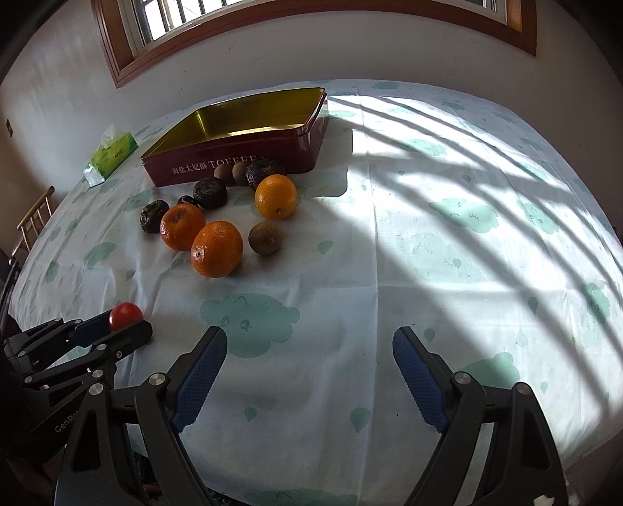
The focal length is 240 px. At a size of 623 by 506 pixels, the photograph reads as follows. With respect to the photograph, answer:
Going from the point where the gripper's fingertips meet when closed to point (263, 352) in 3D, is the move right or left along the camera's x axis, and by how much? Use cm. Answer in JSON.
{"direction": "left", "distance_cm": 2.9}

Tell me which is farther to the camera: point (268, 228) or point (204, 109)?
point (204, 109)

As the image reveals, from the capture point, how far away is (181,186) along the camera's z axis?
0.260 meters

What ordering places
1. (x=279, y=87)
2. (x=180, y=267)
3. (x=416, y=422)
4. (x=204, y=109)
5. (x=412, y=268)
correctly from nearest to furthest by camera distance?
(x=416, y=422) < (x=412, y=268) < (x=180, y=267) < (x=204, y=109) < (x=279, y=87)

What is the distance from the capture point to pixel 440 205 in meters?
0.186

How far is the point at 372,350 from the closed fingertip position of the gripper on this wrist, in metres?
0.037

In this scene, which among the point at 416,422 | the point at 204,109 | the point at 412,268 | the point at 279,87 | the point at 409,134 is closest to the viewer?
the point at 416,422

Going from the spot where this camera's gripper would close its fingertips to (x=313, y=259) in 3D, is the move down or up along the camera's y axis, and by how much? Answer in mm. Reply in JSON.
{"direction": "up", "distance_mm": 40}

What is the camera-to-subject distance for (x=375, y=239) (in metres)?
0.172

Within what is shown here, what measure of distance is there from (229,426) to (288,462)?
4.0 centimetres

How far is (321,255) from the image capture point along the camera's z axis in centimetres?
17.0

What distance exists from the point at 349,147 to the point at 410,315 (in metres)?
0.208

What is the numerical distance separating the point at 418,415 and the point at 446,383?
0.056 meters

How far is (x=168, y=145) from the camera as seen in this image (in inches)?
11.41

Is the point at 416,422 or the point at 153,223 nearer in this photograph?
the point at 416,422

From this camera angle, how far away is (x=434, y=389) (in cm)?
6.6

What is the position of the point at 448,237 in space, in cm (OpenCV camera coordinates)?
(10.9, -2.1, 16.6)

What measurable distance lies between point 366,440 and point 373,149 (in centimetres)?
27.6

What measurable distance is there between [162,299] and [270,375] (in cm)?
10.9

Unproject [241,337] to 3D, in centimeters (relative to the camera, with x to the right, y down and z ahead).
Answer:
(-4.3, 4.6, 14.2)

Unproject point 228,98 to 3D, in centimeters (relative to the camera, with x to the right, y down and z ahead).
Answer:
(-21.6, -44.1, 49.6)

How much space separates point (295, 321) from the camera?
0.473 ft

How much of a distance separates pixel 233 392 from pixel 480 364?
0.151 m

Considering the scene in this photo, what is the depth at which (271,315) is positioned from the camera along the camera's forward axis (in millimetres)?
148

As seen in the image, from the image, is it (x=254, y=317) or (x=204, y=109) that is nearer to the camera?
(x=254, y=317)

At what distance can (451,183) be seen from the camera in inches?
7.99

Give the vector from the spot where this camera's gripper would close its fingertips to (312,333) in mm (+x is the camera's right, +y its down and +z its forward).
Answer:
(0, 5, 10)
